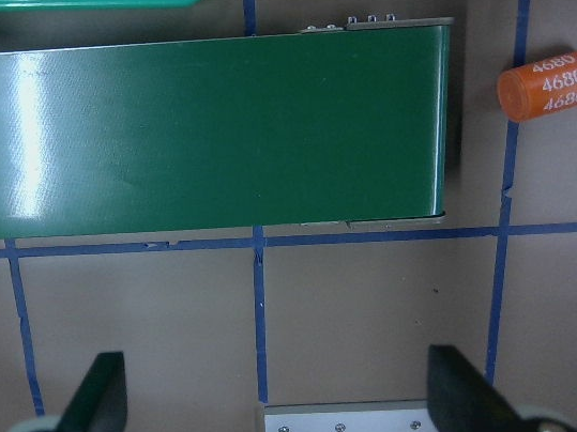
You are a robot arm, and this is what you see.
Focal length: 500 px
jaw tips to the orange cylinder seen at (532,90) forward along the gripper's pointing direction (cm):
25.7
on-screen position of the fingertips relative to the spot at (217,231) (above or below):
below
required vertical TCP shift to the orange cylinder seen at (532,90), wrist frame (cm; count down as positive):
-10.4
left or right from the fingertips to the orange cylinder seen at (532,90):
right
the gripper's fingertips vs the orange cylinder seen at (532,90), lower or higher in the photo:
lower
